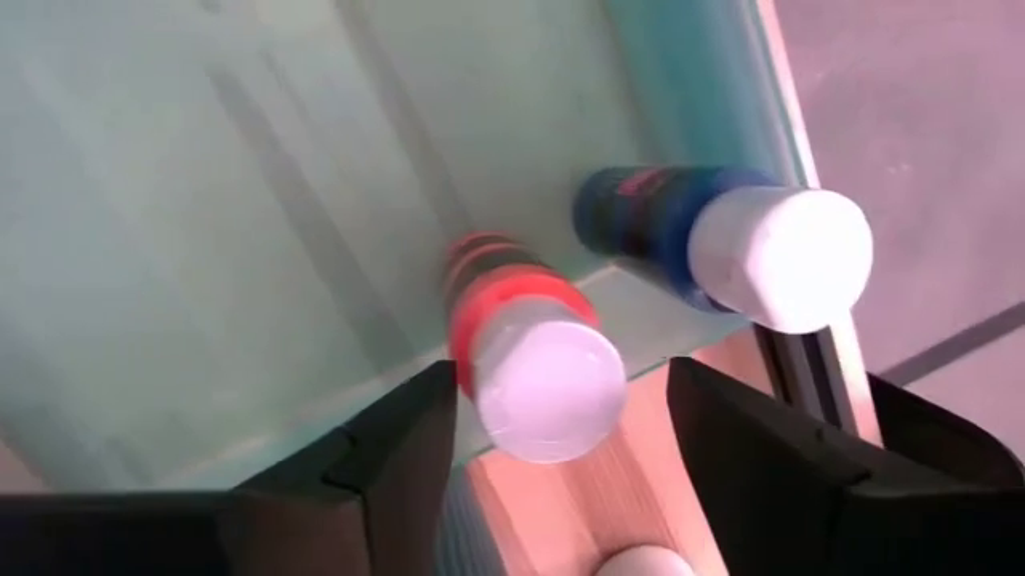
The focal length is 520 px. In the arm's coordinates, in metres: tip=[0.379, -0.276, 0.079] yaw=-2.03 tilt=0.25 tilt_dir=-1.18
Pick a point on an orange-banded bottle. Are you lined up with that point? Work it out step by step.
Orange-banded bottle: at (529, 344)
Spot straight below the gripper: (571, 377)
Offset right in the image ≈ -0.012 m
Offset up in the image ≈ 0.012 m
Image right, in the arm's axes = (cos(yaw), sin(yaw)) = (cos(-2.03), sin(-2.03)) = (-0.443, -0.896)
Image up, in the arm's axes = (-sin(yaw), cos(yaw)) = (0.896, -0.443)
Move = offset right * image right + offset up * image up = -0.012 * (-0.443, -0.896) + 0.012 * (0.896, -0.443) = (0.016, 0.005) m
New position = tip + move = (0.379, -0.276) + (0.016, 0.005) = (0.395, -0.271) m
Length of the move = sqrt(0.016^2 + 0.005^2) = 0.017 m
Lined up (within 0.02 m)? 0.017 < 0.02, so yes
